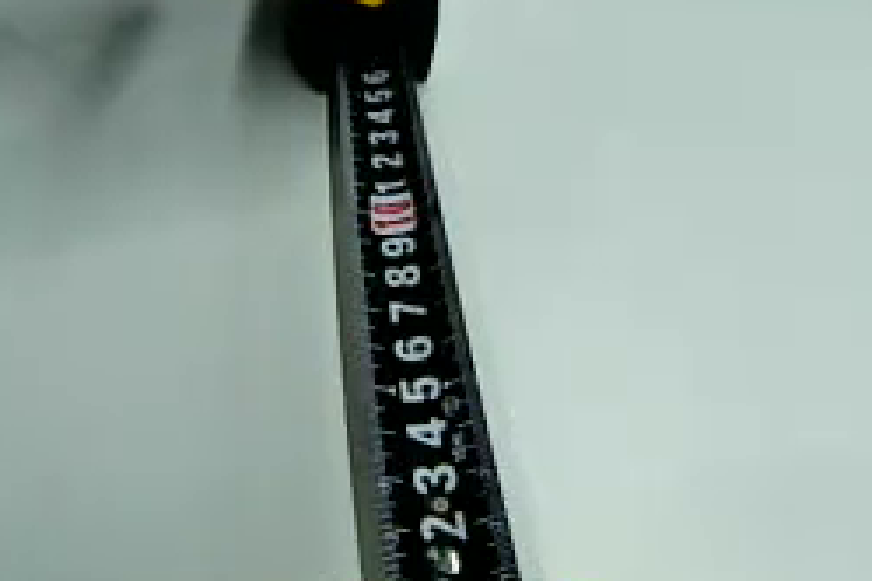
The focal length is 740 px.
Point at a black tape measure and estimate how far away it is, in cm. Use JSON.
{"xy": [432, 509], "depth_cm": 12.2}
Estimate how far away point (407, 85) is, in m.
0.214
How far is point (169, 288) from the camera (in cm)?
17.8
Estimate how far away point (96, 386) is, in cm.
15.7
